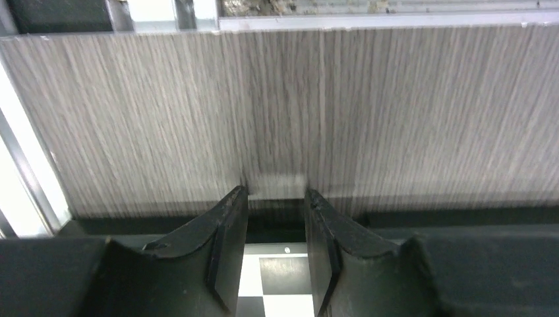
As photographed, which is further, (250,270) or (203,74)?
(250,270)

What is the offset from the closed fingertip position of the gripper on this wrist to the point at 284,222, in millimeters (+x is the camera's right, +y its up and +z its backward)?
(5, -17, -11)

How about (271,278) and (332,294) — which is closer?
(332,294)

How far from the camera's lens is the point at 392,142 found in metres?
0.136

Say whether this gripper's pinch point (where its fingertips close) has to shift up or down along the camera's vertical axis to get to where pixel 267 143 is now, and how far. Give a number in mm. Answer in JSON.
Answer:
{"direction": "up", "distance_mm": 26}

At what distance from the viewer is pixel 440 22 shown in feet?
0.374

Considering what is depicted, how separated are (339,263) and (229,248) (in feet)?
0.143

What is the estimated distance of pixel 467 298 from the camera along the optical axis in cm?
3.0

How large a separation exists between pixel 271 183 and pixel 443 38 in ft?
0.328

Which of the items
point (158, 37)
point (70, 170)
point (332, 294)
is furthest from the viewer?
point (70, 170)

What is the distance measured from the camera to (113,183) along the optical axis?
0.492 feet

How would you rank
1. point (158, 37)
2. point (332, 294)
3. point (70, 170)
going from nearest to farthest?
point (332, 294)
point (158, 37)
point (70, 170)

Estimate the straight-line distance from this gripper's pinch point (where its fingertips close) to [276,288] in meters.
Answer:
0.057

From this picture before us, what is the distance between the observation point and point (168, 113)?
5.20 inches

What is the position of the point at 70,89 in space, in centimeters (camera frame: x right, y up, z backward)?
(-9.5, 3.2, -12.7)

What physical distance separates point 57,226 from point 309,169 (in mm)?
150

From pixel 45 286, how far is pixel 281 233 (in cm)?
13.4

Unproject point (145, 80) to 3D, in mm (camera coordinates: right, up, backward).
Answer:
(-59, 35, -125)

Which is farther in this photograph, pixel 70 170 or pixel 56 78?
pixel 70 170

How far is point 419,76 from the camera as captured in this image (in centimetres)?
12.2

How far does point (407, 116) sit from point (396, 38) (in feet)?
0.115

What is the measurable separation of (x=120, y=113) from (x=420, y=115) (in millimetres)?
139

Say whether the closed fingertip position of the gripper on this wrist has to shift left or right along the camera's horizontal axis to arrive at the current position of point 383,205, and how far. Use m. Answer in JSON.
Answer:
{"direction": "right", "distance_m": 0.057}

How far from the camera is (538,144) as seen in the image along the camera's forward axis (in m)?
0.135

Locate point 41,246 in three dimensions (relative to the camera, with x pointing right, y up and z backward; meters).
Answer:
(-0.029, -0.010, -0.034)

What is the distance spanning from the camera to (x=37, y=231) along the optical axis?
0.167 m

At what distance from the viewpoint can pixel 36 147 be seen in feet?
0.462
